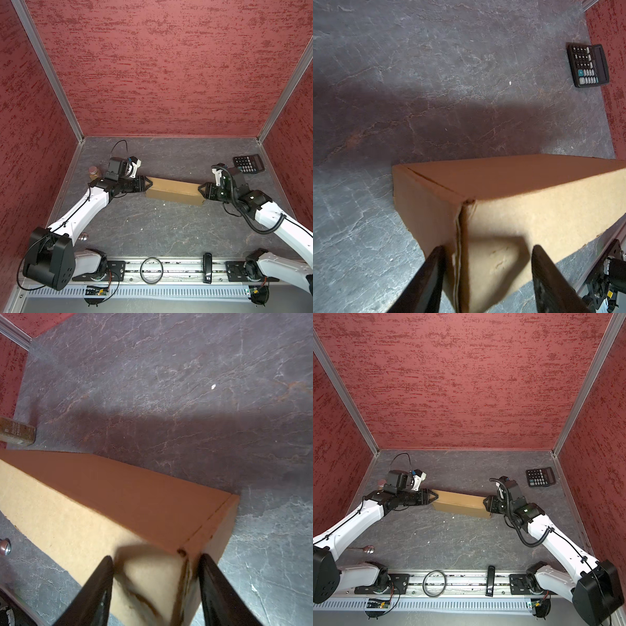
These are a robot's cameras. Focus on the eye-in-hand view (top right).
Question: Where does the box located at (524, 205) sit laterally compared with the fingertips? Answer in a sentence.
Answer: The lateral shift required before the jaws line up with the box located at (524, 205) is 2.0 cm right.

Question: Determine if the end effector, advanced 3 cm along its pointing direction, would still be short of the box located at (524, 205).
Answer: No.

